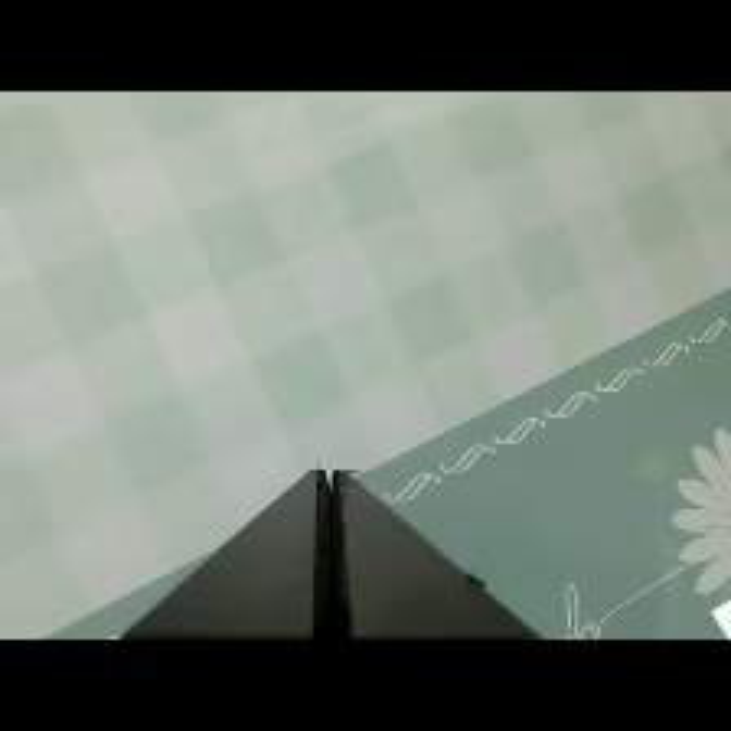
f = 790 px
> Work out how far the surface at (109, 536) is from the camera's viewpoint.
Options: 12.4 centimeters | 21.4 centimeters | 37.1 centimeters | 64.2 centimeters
37.1 centimeters
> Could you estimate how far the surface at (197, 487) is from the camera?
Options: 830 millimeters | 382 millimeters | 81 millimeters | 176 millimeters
382 millimeters
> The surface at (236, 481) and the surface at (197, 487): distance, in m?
0.019 meters
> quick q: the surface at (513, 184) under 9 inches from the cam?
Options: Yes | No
No
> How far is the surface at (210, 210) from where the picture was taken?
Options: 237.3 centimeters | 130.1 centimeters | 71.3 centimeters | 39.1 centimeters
39.1 centimeters
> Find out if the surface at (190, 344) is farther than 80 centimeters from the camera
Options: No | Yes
No
